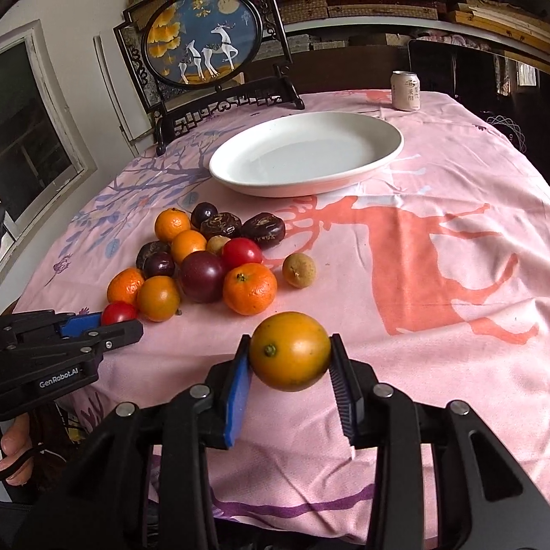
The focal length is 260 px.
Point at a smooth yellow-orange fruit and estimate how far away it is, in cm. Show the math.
Location: (290, 350)
Edges: (248, 351), (330, 351)
Size in pixels = 330 - 248 = 82 px
Physical size ≈ 3.3 cm
Distance = focal length × physical size / size in pixels = 260 × 3.3 / 82 = 10.5 cm
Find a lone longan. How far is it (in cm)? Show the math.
Location: (298, 269)
Edges: (299, 252), (299, 288)
Size in pixels = 288 - 252 = 36 px
Physical size ≈ 2.6 cm
Distance = focal length × physical size / size in pixels = 260 × 2.6 / 36 = 18.8 cm
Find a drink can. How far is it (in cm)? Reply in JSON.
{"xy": [405, 90], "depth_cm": 40.1}
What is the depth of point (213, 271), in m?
0.185
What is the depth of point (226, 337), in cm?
17.6
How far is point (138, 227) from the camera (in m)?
0.309
